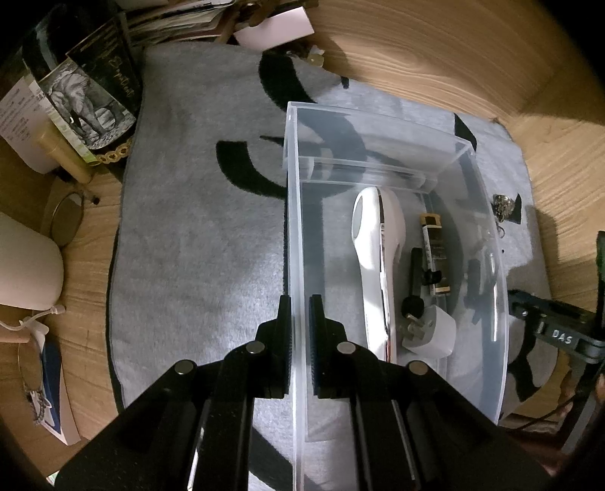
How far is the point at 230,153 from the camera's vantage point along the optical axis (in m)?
0.19

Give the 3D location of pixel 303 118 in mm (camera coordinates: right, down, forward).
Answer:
(1, -81, 132)

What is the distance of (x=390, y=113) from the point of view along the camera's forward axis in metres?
0.22

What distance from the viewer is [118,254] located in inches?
6.00

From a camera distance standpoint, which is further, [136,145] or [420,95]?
[420,95]

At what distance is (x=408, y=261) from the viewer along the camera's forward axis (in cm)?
18.0

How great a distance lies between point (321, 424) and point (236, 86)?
281 mm

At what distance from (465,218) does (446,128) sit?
6.03 inches

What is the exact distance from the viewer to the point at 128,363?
0.13 metres

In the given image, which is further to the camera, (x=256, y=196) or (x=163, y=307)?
(x=256, y=196)

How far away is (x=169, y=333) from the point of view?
14.3 centimetres

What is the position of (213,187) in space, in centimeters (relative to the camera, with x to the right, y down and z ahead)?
(-7.2, -4.6, 17.7)

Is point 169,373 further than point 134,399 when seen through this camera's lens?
No

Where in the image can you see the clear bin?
(498, 286)

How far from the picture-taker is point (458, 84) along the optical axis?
22.9 cm

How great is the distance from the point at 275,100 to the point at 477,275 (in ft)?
0.73

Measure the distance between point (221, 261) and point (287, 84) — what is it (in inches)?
6.33

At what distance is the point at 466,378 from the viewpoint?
5.09 inches
